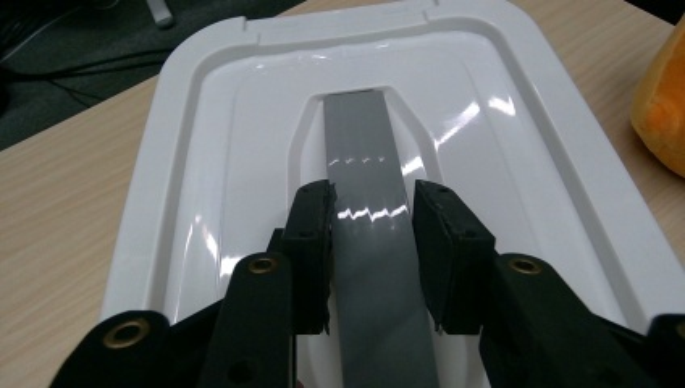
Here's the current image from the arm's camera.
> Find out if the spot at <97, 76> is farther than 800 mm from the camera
Yep.
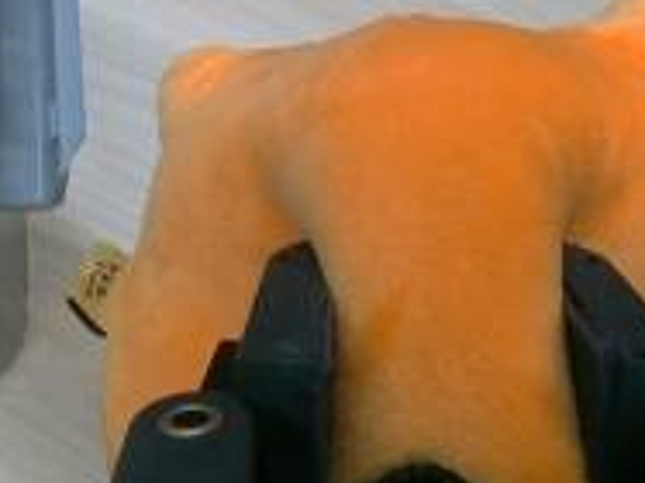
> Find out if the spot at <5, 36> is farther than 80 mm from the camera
Yep.
